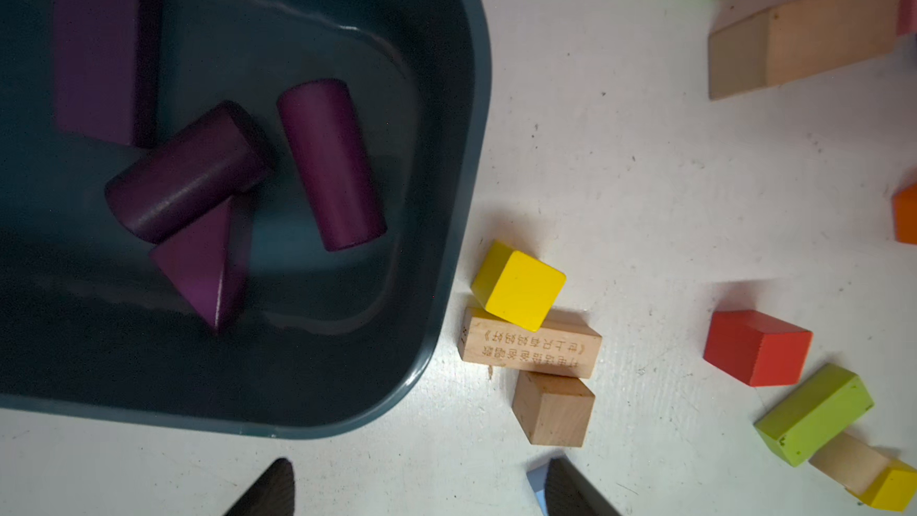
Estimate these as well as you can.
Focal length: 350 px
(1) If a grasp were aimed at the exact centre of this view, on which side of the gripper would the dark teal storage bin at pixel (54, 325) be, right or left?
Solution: left
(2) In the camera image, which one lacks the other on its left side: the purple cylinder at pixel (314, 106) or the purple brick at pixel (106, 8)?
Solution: the purple brick
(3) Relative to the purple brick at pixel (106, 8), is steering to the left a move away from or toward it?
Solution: toward
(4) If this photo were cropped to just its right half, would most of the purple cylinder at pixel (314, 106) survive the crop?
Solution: no
